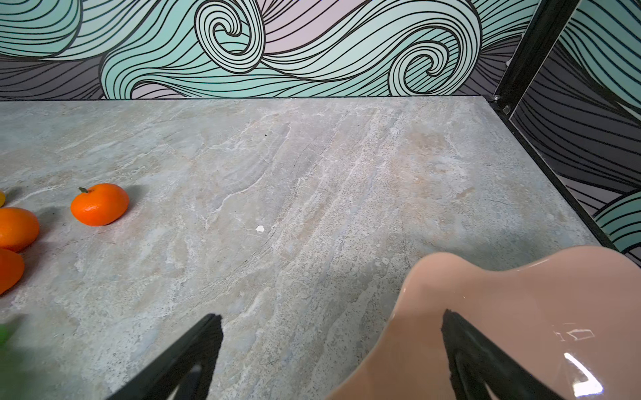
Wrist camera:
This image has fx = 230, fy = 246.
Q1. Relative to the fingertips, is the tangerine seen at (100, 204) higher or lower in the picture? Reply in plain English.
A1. In the picture, the tangerine seen at (100, 204) appears higher than the fingertips.

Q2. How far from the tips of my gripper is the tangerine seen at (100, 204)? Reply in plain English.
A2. Right now, the tangerine seen at (100, 204) is 0.254 m from the gripper tips.

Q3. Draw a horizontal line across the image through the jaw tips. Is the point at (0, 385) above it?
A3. No.

